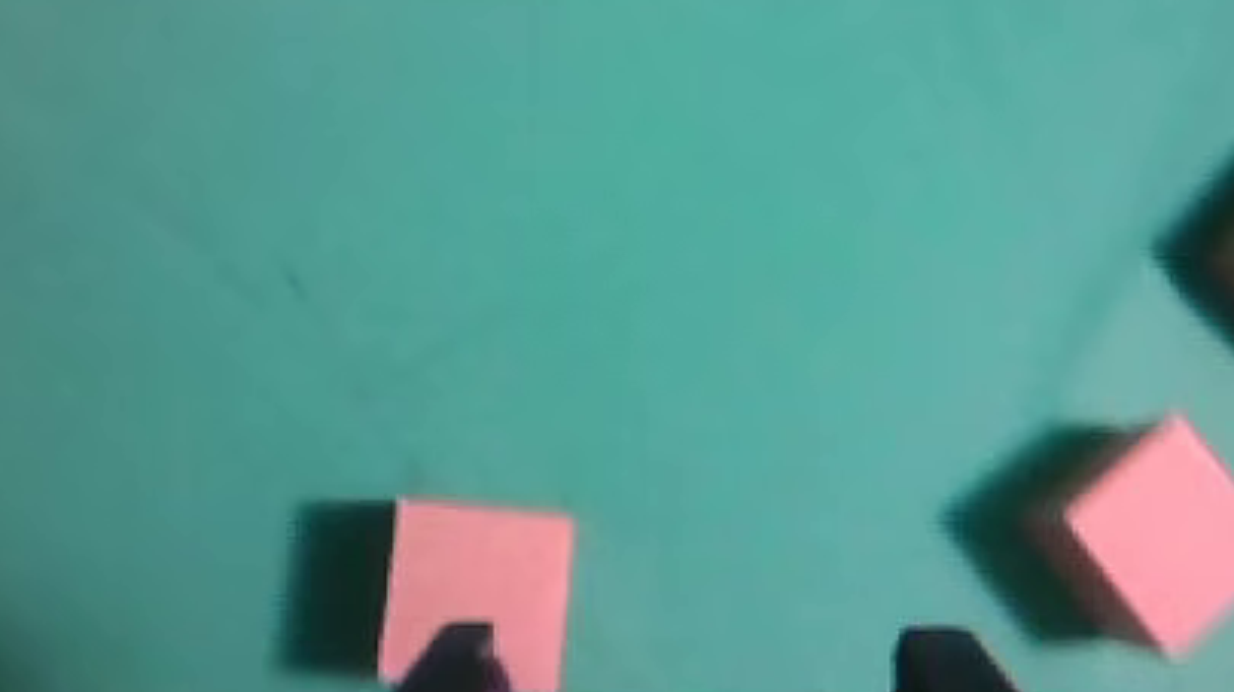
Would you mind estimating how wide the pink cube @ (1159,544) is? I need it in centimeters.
3.7 cm
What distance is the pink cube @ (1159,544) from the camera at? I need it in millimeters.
273 mm
